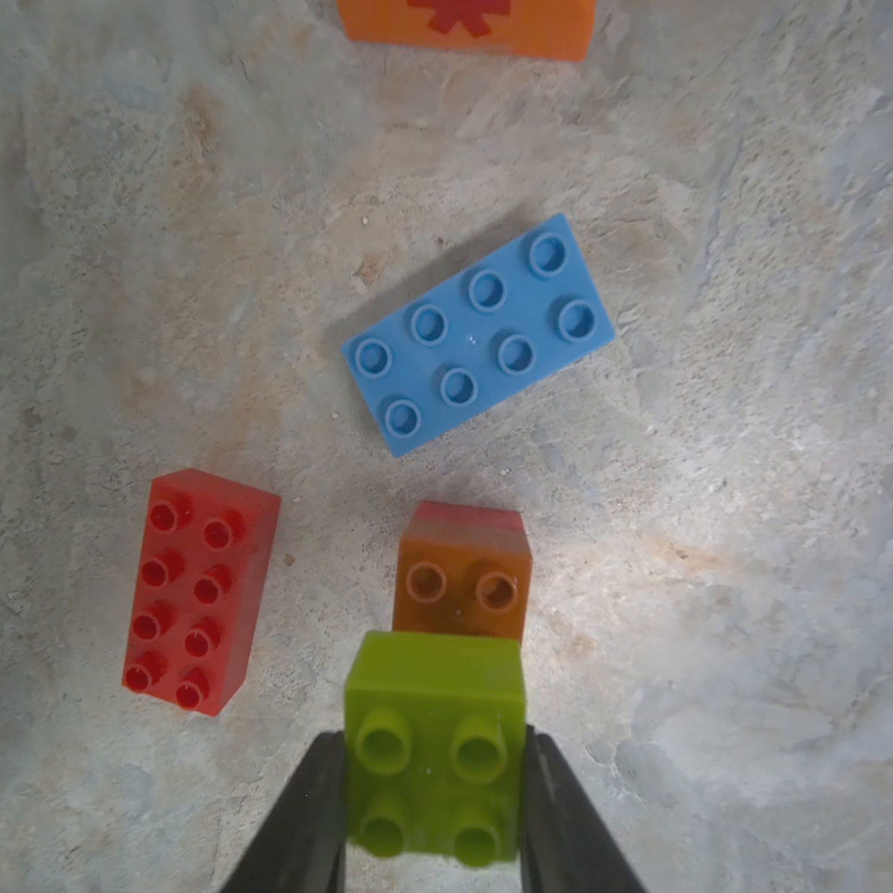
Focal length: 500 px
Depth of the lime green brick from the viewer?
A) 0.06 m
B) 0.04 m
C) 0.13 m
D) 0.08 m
D
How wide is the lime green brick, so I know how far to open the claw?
0.03 m
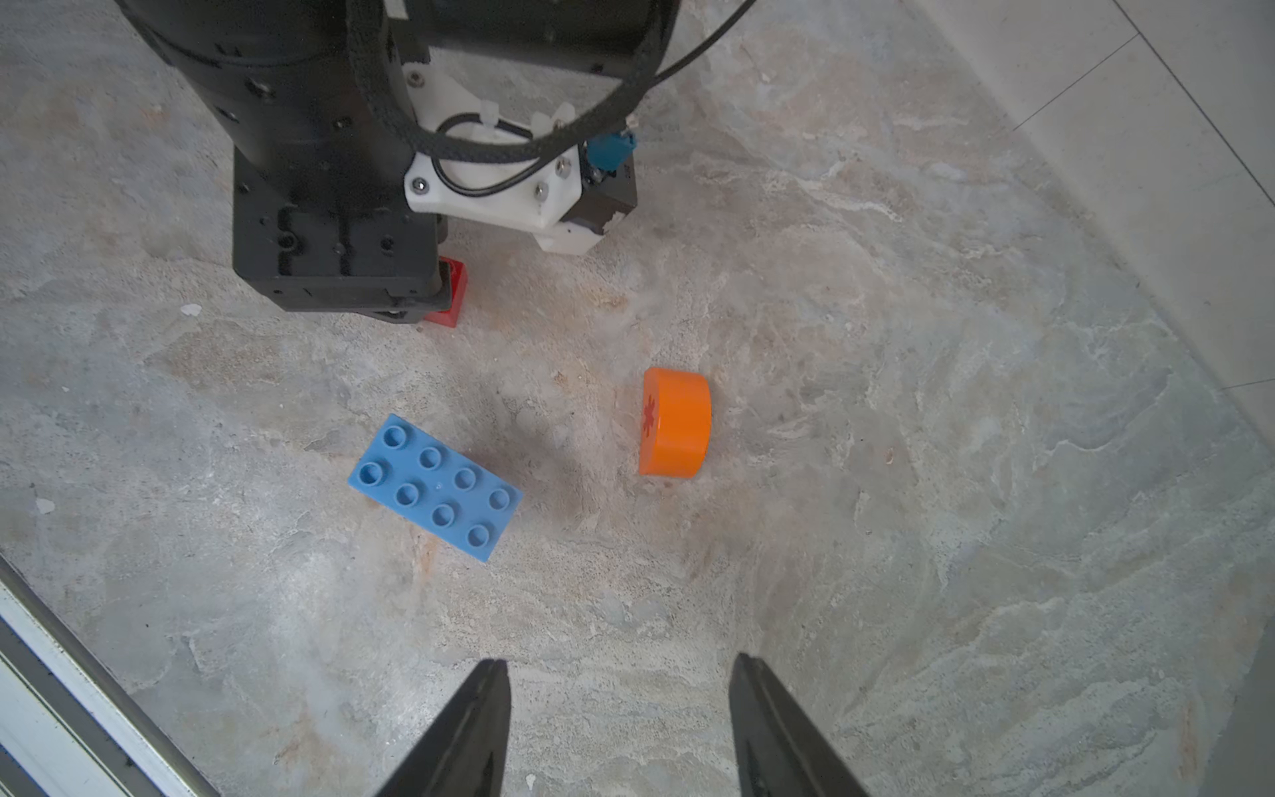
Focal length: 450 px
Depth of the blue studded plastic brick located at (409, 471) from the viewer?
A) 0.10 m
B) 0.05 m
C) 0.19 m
C
